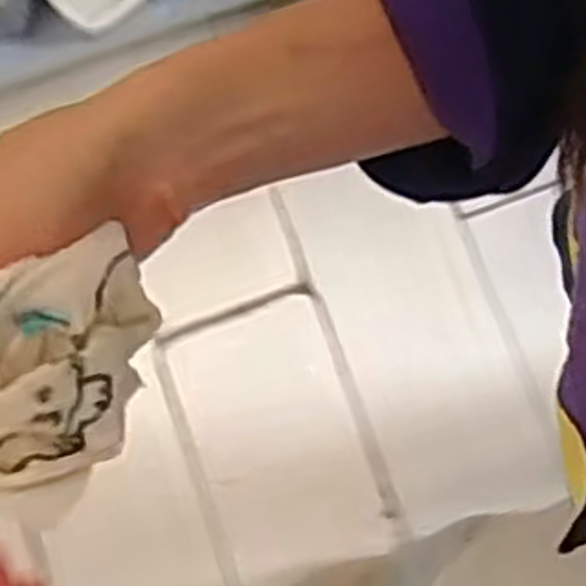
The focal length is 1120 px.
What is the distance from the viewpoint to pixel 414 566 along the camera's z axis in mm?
1131

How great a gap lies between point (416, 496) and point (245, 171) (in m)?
0.992

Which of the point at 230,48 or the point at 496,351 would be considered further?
the point at 496,351

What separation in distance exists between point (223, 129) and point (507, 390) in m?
1.000

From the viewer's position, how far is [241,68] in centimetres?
32.3

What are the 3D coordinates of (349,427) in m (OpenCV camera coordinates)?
(0.068, 0.158, 1.343)

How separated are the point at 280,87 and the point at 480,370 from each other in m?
0.974

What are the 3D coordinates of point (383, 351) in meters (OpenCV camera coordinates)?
(0.100, 0.065, 1.246)

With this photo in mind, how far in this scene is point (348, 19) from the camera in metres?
0.336

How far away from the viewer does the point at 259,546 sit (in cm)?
131.0

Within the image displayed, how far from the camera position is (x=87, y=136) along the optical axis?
0.303 meters

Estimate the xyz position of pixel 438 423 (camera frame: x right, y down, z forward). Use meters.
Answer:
(0.164, 0.146, 1.268)

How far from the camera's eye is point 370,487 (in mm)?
1302

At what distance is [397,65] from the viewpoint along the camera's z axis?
0.340 meters

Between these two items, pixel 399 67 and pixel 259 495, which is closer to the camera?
pixel 399 67

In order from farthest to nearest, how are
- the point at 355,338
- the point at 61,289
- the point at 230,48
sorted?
1. the point at 355,338
2. the point at 230,48
3. the point at 61,289

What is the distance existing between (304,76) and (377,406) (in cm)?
94.8

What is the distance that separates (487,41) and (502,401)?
0.985 m

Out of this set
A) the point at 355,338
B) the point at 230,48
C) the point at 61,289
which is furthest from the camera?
the point at 355,338

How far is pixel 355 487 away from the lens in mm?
1310

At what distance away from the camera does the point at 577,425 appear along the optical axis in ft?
1.685

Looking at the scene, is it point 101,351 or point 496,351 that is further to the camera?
point 496,351

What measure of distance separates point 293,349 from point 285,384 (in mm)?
42
